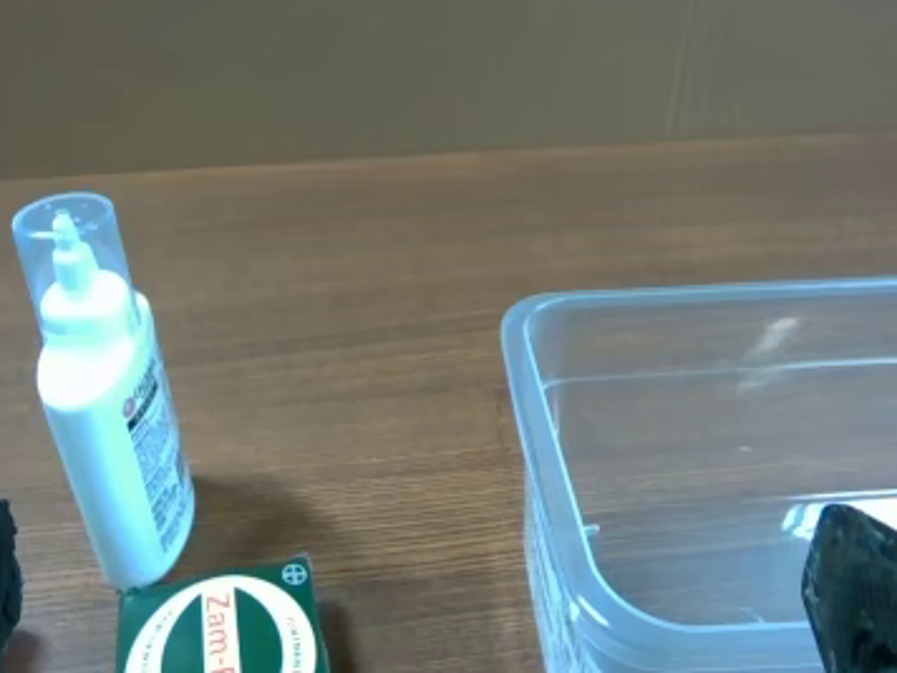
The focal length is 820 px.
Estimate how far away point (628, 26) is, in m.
0.587
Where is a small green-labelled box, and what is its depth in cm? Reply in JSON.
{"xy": [222, 641], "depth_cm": 24.2}
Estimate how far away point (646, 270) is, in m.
0.476
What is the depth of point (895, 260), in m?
0.479
